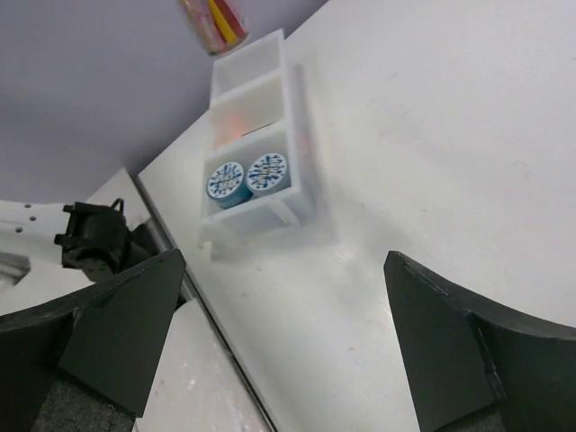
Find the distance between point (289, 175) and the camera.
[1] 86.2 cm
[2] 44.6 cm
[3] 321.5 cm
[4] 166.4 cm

[2] 44.6 cm

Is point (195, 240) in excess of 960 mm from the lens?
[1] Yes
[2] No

[2] No

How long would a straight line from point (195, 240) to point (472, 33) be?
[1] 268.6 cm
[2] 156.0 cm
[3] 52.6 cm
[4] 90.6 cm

[3] 52.6 cm

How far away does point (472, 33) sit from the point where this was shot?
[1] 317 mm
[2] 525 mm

[2] 525 mm

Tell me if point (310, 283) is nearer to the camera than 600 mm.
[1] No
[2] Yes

[2] Yes

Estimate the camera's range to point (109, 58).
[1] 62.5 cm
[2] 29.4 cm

[1] 62.5 cm

